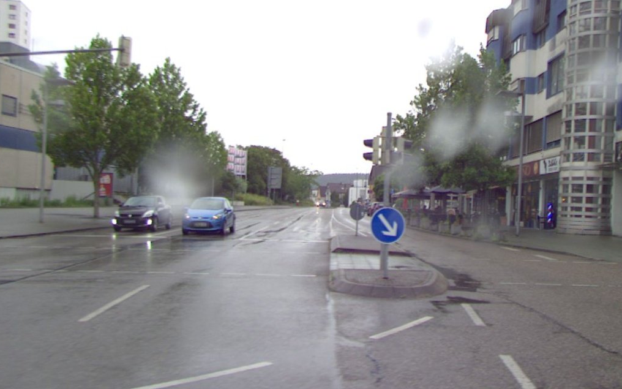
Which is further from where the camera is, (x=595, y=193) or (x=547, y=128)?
(x=547, y=128)

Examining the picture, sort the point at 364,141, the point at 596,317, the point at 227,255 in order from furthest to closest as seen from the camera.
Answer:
the point at 227,255
the point at 364,141
the point at 596,317

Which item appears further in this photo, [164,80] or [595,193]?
[164,80]

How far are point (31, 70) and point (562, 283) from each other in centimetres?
6126

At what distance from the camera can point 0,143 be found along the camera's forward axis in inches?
1920

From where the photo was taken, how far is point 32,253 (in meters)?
15.5

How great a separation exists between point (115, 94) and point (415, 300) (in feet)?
96.9

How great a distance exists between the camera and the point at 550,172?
122 ft

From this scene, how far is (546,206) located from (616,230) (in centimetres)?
979

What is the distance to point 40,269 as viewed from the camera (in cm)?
1238

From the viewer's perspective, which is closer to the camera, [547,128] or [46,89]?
[46,89]

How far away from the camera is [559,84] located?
37.0 m

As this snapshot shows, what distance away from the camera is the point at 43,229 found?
24.0m

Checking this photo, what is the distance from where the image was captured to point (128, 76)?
33419mm

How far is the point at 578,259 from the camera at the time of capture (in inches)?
668

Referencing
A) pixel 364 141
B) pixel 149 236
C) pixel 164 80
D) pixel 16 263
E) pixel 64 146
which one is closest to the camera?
pixel 364 141

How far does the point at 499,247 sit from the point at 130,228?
14.4m

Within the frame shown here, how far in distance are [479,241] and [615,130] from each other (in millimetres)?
10089

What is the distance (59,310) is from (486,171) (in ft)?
86.2

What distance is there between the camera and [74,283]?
10295mm

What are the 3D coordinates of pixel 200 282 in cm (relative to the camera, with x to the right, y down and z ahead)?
(-191, 148, 1066)

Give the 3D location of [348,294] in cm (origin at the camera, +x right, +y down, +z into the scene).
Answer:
(60, 151, 942)

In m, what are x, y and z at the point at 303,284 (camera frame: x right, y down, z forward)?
(-0.11, 1.50, 10.53)
